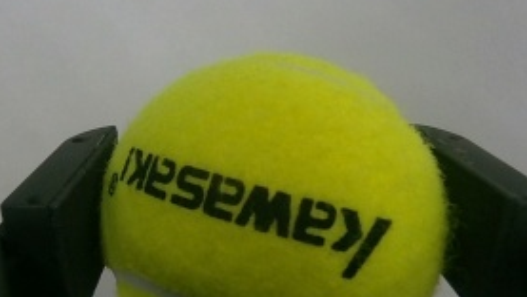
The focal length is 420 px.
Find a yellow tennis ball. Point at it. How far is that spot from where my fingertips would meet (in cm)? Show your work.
Where the fingertips would meet: pixel (264, 185), depth ~ 11.2 cm
Yellow tennis ball: pixel (273, 210), depth ~ 6.7 cm
Ahead = object depth - fingertip depth = 6.7 - 11.2 = -4.5 cm
Right of the fingertips ~ -0.2 cm
Down from the fingertips ~ 0.1 cm
Total distance = sqrt(ahead**2 + right**2 + down**2) = sqrt((-4.5)**2 + (-0.2)**2 + 0.1**2) = 4.5 cm
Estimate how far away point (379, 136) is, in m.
0.071
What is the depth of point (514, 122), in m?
0.140
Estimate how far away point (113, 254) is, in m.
0.080
